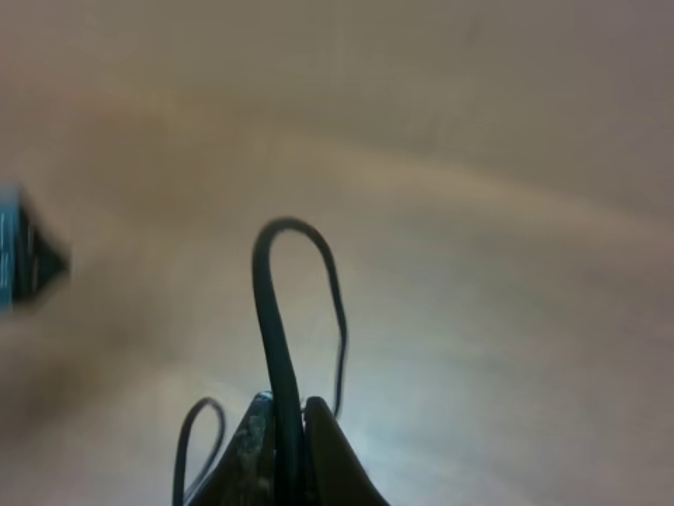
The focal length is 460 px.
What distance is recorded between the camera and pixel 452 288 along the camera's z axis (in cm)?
53.3

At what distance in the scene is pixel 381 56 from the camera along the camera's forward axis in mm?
530

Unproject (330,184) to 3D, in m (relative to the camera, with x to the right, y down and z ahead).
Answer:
(-0.009, -0.088, 0.589)

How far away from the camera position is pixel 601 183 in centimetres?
60.1

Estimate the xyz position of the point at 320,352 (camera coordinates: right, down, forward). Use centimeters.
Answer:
(-1.8, 10.6, 48.9)

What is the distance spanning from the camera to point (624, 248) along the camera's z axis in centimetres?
57.2

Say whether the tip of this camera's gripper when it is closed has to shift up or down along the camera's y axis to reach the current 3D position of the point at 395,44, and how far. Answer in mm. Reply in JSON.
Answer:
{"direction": "up", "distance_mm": 267}

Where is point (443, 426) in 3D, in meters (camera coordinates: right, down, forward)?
(0.105, 0.173, 0.463)

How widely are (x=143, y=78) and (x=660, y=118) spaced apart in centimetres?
66.1

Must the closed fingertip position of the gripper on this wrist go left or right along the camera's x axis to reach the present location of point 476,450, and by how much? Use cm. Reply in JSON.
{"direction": "right", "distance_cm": 14.3}

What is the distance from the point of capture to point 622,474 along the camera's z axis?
456 mm

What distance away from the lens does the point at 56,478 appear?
414 mm

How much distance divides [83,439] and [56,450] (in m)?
0.027

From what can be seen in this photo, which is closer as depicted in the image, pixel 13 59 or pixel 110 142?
pixel 110 142

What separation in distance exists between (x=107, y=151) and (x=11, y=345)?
0.898 feet

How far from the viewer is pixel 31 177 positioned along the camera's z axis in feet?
1.860

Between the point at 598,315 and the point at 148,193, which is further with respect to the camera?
the point at 148,193

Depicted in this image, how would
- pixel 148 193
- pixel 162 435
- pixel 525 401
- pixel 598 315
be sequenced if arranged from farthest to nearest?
pixel 148 193
pixel 598 315
pixel 525 401
pixel 162 435

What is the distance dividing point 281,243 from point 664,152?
449 mm

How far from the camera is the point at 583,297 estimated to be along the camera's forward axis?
1.768 ft

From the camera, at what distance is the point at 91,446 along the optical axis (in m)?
0.429

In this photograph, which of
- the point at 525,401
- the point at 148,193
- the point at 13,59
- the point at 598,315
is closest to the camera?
the point at 525,401

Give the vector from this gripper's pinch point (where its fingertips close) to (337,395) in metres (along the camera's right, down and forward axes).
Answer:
(0.008, 0.112, 0.375)

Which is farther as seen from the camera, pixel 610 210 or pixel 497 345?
pixel 610 210

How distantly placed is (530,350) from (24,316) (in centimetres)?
55.9

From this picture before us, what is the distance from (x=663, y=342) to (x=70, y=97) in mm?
819

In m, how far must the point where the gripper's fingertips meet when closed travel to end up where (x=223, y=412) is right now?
0.395
